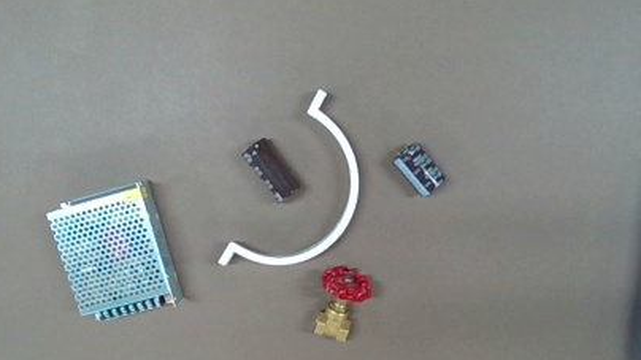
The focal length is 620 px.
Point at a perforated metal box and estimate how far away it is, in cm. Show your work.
Pixel: (111, 240)
Opposite edges: (96, 193), (131, 312)
Span in pixels = √((131 - 96)² + (312 - 193)²) = 124 px
Actual span ≈ 12.5 cm
Depth = focal length × actual span / span in pixels = 620 × 12.5 / 124 = 62.5 cm
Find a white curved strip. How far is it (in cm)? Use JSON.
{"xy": [314, 113], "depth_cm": 59.0}
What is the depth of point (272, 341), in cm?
65.9
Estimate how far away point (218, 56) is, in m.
0.607
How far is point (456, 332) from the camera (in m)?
0.646
